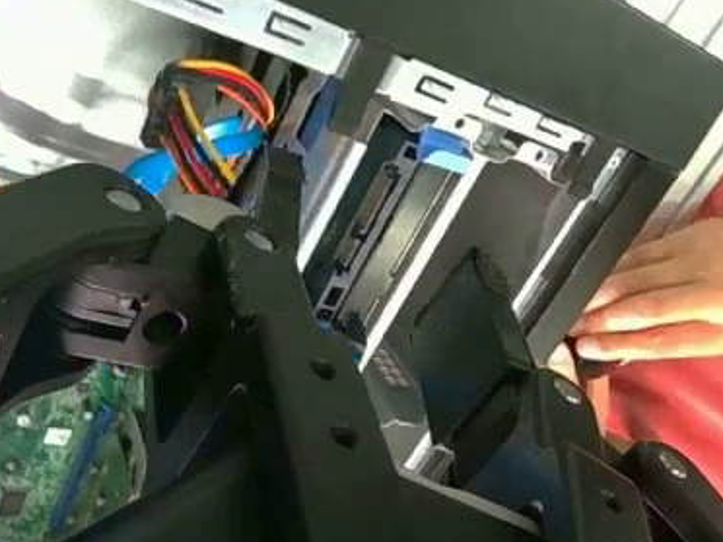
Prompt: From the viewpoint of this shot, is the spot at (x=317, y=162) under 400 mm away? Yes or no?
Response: yes

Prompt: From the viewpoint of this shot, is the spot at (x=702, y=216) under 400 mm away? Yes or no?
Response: no

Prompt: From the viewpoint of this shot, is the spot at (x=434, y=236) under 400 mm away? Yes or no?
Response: yes

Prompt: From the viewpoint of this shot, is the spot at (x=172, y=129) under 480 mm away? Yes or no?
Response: yes

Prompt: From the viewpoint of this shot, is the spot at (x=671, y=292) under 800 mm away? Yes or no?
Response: yes

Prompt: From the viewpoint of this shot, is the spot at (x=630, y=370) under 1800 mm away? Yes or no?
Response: yes

